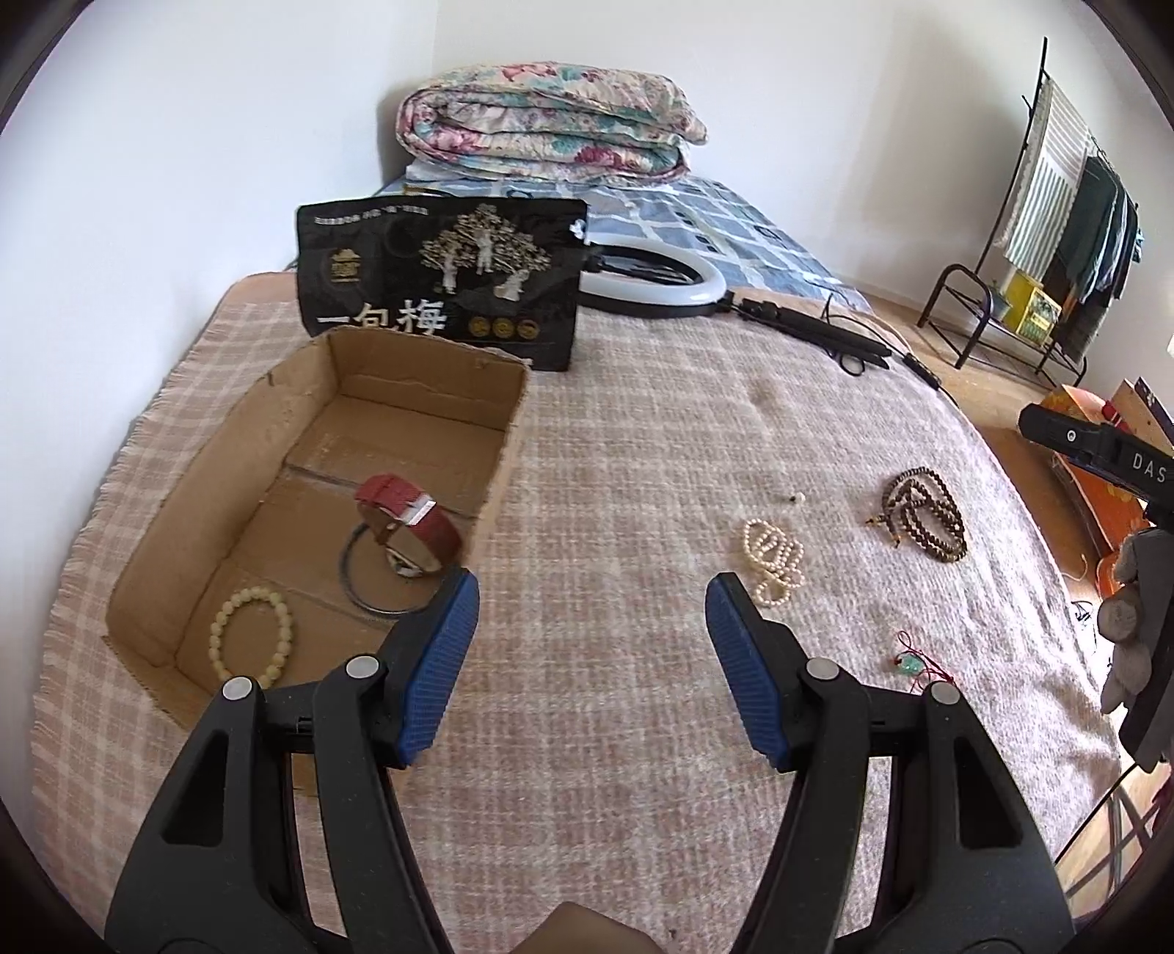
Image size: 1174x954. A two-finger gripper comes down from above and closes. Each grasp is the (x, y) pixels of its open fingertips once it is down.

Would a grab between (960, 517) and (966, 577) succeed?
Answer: No

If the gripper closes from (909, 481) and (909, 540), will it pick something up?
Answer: Yes

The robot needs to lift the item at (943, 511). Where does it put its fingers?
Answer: [[932, 555], [936, 495]]

